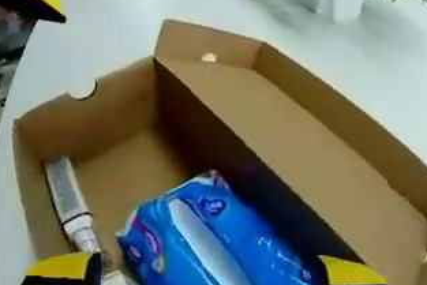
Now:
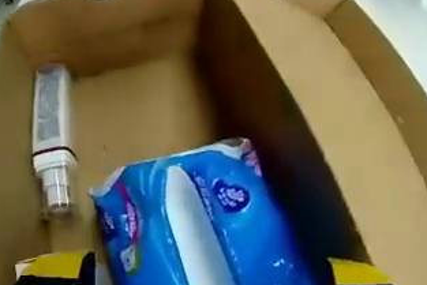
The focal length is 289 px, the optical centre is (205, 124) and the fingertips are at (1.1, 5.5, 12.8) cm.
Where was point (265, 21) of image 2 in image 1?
[204, 87]
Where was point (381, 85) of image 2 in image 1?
[304, 100]
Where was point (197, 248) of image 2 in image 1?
[202, 243]
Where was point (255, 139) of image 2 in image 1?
[220, 168]
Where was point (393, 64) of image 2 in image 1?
[310, 82]
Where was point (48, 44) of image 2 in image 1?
[50, 141]
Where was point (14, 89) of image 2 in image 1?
[34, 180]
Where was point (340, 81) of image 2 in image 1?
[273, 110]
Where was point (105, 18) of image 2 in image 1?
[91, 111]
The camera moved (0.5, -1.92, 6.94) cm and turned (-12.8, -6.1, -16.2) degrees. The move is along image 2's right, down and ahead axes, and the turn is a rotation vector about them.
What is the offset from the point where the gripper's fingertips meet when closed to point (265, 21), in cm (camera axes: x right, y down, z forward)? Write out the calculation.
Same point in image 1: (204, 87)
Lens distortion: small
Corrected for the turn = (204, 87) rotated by (12.8, 6.1, 16.2) degrees = (256, 24)
Parallax in x = 256 - 265 = -9 px, too small to triangulate
Estimated depth ≈ 16.5 cm
Right of the camera ≈ 3.6 cm
Down from the camera ≈ -6.3 cm
Offset = (right, down, depth) - fingertips = (3.6, -6.3, 16.5) - (1.1, 5.5, 12.8) = (2.5, -11.8, 3.7) cm
Would closing now pinch that exact spot? no
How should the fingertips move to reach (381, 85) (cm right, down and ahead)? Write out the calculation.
Same point in image 1: (304, 100)
Lens distortion: too large to triangulate
Estimated depth ≈ 21.8 cm
Right of the camera ≈ 15.4 cm
Down from the camera ≈ -3.5 cm
Offset = (right, down, depth) - fingertips = (15.4, -3.5, 21.8) - (1.1, 5.5, 12.8) = (14.3, -9.0, 9.0) cm
Would closing now pinch that exact spot? no
